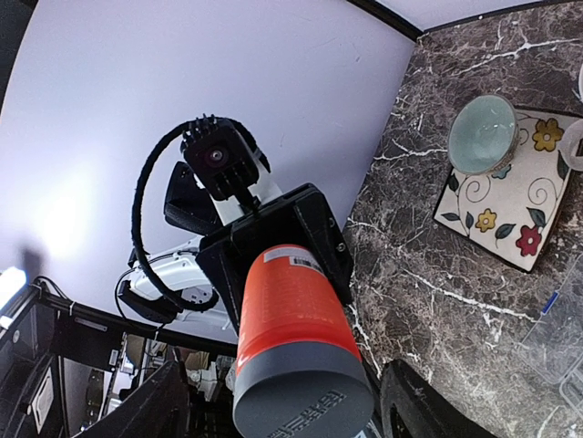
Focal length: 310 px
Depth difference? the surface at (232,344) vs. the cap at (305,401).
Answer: About 77.2 cm
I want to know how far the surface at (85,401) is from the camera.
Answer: About 386.8 cm
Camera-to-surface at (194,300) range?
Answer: About 52.7 cm
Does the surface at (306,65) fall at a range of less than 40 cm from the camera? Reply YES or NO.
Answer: NO
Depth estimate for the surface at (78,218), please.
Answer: About 65.5 cm
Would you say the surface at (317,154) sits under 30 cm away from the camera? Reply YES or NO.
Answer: NO
